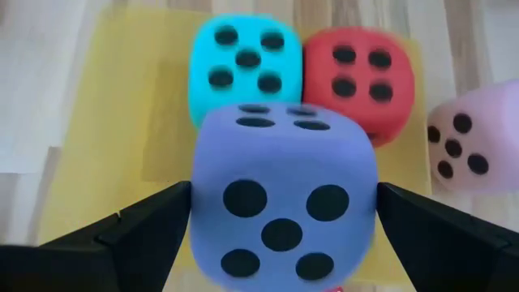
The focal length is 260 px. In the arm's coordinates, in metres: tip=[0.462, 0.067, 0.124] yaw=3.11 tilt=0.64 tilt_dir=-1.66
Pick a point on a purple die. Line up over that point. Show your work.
Purple die: pixel (284, 179)
Spot straight below the gripper: (286, 191)
Gap right in the image ≈ -0.002 m
Gap up in the image ≈ 0.003 m
Image right, in the arm's axes = (cos(yaw), sin(yaw)) = (cos(3.11), sin(3.11)) = (-1.000, 0.032)
Image up, in the arm's axes = (-sin(yaw), cos(yaw)) = (-0.032, -1.000)
Move = gap right * image right + gap up * image up = -0.002 * (-1.000, 0.032) + 0.003 * (-0.032, -1.000) = (0.002, -0.003) m
Target = tip + move = (0.462, 0.067) + (0.002, -0.003) = (0.464, 0.064) m
Distance to move = sqrt(0.002^2 + (-0.003)^2) = 0.004 m
Lined up before the move (within 0.02 m)? 0.004 < 0.02, so yes
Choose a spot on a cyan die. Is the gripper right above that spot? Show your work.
Cyan die: pixel (246, 62)
Spot straight below the gripper: (286, 191)
Gap right in the image ≈ -0.019 m
Gap up in the image ≈ 0.093 m
Image right, in the arm's axes = (cos(yaw), sin(yaw)) = (cos(3.11), sin(3.11)) = (-1.000, 0.032)
Image up, in the arm's axes = (-sin(yaw), cos(yaw)) = (-0.032, -1.000)
Move = gap right * image right + gap up * image up = -0.019 * (-1.000, 0.032) + 0.093 * (-0.032, -1.000) = (0.016, -0.094) m
Target = tip + move = (0.462, 0.067) + (0.016, -0.094) = (0.478, -0.027) m
Distance to move = sqrt(0.016^2 + (-0.094)^2) = 0.095 m
Lined up (within 0.02 m)? 0.095 >= 0.02, so no
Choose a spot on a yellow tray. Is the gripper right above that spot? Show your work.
Yellow tray: pixel (132, 136)
Spot straight below the gripper: (286, 191)
Gap right in the image ≈ -0.125 m
Gap up in the image ≈ 0.063 m
Image right, in the arm's axes = (cos(yaw), sin(yaw)) = (cos(3.11), sin(3.11)) = (-1.000, 0.032)
Image up, in the arm's axes = (-sin(yaw), cos(yaw)) = (-0.032, -1.000)
Move = gap right * image right + gap up * image up = -0.125 * (-1.000, 0.032) + 0.063 * (-0.032, -1.000) = (0.123, -0.067) m
Target = tip + move = (0.462, 0.067) + (0.123, -0.067) = (0.585, 0.000) m
Distance to move = sqrt(0.123^2 + (-0.067)^2) = 0.140 m
Lined up (within 0.02 m)? 0.140 >= 0.02, so no
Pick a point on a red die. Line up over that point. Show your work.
Red die: pixel (359, 76)
Spot straight below the gripper: (286, 191)
Gap right in the image ≈ 0.060 m
Gap up in the image ≈ 0.085 m
Image right, in the arm's axes = (cos(yaw), sin(yaw)) = (cos(3.11), sin(3.11)) = (-1.000, 0.032)
Image up, in the arm's axes = (-sin(yaw), cos(yaw)) = (-0.032, -1.000)
Move = gap right * image right + gap up * image up = 0.060 * (-1.000, 0.032) + 0.085 * (-0.032, -1.000) = (-0.063, -0.083) m
Target = tip + move = (0.462, 0.067) + (-0.063, -0.083) = (0.399, -0.016) m
Distance to move = sqrt((-0.063)^2 + (-0.083)^2) = 0.104 m
Lined up before the move (within 0.02 m)? 0.104 >= 0.02, so no
